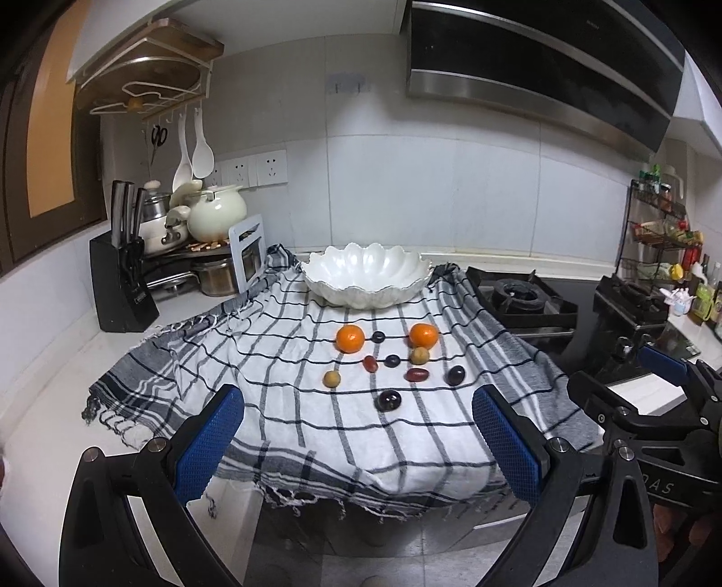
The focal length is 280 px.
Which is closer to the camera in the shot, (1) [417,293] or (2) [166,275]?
(1) [417,293]

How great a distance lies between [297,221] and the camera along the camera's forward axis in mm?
715

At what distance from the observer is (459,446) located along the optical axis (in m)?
0.268

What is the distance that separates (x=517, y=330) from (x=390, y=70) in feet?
2.182

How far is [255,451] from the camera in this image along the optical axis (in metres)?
0.259

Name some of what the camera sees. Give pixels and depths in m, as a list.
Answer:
- cream pot [217, 212]: 0.553 m
- shiny dark plum [388, 400]: 0.318 m
- white scalloped bowl [365, 276]: 0.682 m
- checked cloth [289, 407]: 0.328 m

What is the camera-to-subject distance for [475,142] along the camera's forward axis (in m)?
0.582

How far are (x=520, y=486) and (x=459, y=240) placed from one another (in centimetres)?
73.5

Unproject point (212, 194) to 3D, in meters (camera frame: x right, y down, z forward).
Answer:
(-0.327, -0.252, 0.527)

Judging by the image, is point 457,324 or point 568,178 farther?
point 568,178

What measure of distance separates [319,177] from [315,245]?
18.8cm

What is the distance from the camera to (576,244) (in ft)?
2.246

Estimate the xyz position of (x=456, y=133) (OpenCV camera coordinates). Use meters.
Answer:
(0.254, -0.442, 0.577)

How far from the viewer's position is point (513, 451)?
7.3cm

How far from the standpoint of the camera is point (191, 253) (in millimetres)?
547

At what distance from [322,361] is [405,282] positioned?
312 mm

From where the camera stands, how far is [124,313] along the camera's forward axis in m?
0.453

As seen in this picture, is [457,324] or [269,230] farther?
[269,230]
